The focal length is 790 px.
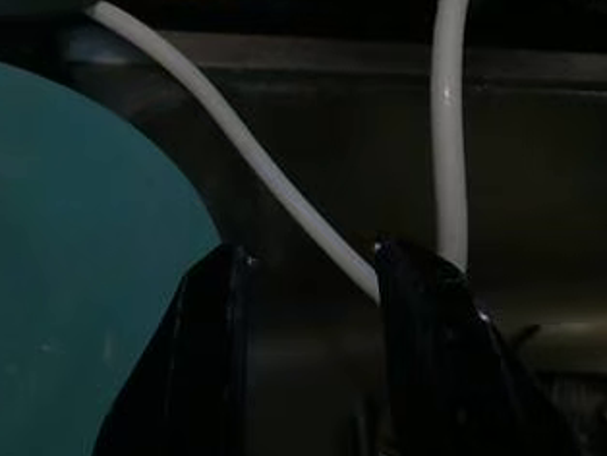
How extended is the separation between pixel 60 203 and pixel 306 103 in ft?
0.73

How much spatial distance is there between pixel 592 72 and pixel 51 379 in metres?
0.42

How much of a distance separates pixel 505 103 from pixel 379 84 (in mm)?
89

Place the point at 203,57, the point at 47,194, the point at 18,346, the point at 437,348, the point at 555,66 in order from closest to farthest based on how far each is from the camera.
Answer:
1. the point at 437,348
2. the point at 18,346
3. the point at 47,194
4. the point at 203,57
5. the point at 555,66

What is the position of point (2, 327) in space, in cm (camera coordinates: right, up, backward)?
(-7.1, -2.3, -18.3)

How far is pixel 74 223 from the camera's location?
0.697 feet

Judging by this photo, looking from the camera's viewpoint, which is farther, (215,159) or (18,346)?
(215,159)

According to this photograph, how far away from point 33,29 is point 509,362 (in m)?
0.31

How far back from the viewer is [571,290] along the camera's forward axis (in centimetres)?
60.4

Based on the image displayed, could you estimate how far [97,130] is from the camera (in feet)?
0.77

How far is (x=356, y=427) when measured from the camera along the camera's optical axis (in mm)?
492

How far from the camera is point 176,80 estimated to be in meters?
0.38

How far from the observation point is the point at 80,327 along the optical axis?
184 millimetres

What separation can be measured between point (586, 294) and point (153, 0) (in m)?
0.40

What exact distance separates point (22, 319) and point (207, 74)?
23.0cm

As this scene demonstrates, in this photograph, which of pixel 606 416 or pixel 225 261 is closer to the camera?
pixel 225 261

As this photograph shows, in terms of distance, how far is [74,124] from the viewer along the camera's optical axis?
0.23m

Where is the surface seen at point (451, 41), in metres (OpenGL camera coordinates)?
(0.056, 0.071, -0.298)

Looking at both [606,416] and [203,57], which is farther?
[606,416]

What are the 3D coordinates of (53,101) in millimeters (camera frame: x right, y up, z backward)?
(-79, 40, -241)

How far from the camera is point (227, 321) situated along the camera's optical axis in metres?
0.09

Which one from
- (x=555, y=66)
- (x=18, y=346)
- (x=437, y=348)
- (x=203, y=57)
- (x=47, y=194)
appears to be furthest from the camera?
(x=555, y=66)

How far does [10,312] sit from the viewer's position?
0.614 ft
